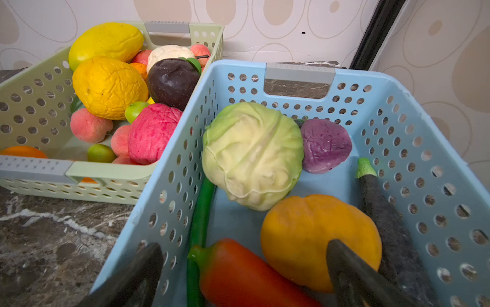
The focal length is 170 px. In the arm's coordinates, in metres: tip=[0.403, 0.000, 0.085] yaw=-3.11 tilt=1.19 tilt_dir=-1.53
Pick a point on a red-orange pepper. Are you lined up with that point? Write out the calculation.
Red-orange pepper: pixel (246, 274)
Spot straight below the gripper: (243, 262)
Gap right in the picture: about 0.002 m
Gap up in the picture: about -0.006 m
Picture right, in the arm's axes = (cos(yaw), sin(yaw)) = (cos(-3.11), sin(-3.11)) = (-1.000, -0.032)
Picture up, in the arm's axes = (-sin(yaw), cos(yaw)) = (0.032, -1.000)
Move = gap right * picture right + gap up * picture up = 0.002 * (-1.000, -0.032) + (-0.006) * (0.032, -1.000) = (-0.002, 0.006) m
Goal = tip + move = (0.403, 0.000) + (-0.002, 0.006) = (0.401, 0.006) m
Length of the move = sqrt((-0.002)^2 + 0.006^2) = 0.006 m
Lined up (within 0.02 m)? 0.006 < 0.02, so yes
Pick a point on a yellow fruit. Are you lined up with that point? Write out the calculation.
Yellow fruit: pixel (313, 233)
Spot straight below the gripper: (243, 262)
Gap right in the picture: about 0.047 m
Gap up in the picture: about 0.013 m
Picture right, in the arm's axes = (cos(yaw), sin(yaw)) = (cos(-3.11), sin(-3.11)) = (-1.000, -0.032)
Picture up, in the arm's axes = (-sin(yaw), cos(yaw)) = (0.032, -1.000)
Move = gap right * picture right + gap up * picture up = 0.047 * (-1.000, -0.032) + 0.013 * (0.032, -1.000) = (-0.047, -0.015) m
Goal = tip + move = (0.403, 0.000) + (-0.047, -0.015) = (0.356, -0.015) m
Length of the move = sqrt((-0.047)^2 + (-0.015)^2) = 0.049 m
Lined up (within 0.02 m)? 0.049 >= 0.02, so no
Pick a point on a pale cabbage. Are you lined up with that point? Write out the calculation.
Pale cabbage: pixel (252, 154)
Spot straight below the gripper: (243, 262)
Gap right in the picture: about 0.007 m
Gap up in the picture: about 0.061 m
Picture right, in the arm's axes = (cos(yaw), sin(yaw)) = (cos(-3.11), sin(-3.11)) = (-1.000, -0.032)
Picture up, in the arm's axes = (-sin(yaw), cos(yaw)) = (0.032, -1.000)
Move = gap right * picture right + gap up * picture up = 0.007 * (-1.000, -0.032) + 0.061 * (0.032, -1.000) = (-0.005, -0.061) m
Goal = tip + move = (0.403, 0.000) + (-0.005, -0.061) = (0.398, -0.061) m
Length of the move = sqrt((-0.005)^2 + (-0.061)^2) = 0.061 m
Lined up (within 0.02 m)? 0.061 >= 0.02, so no
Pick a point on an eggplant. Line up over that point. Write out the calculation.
Eggplant: pixel (384, 217)
Spot straight below the gripper: (243, 262)
Gap right in the picture: about 0.124 m
Gap up in the picture: about 0.033 m
Picture right, in the arm's axes = (cos(yaw), sin(yaw)) = (cos(-3.11), sin(-3.11)) = (-1.000, -0.032)
Picture up, in the arm's axes = (-sin(yaw), cos(yaw)) = (0.032, -1.000)
Move = gap right * picture right + gap up * picture up = 0.124 * (-1.000, -0.032) + 0.033 * (0.032, -1.000) = (-0.123, -0.037) m
Goal = tip + move = (0.403, 0.000) + (-0.123, -0.037) = (0.280, -0.037) m
Length of the move = sqrt((-0.123)^2 + (-0.037)^2) = 0.128 m
Lined up before the move (within 0.02 m)? 0.128 >= 0.02, so no
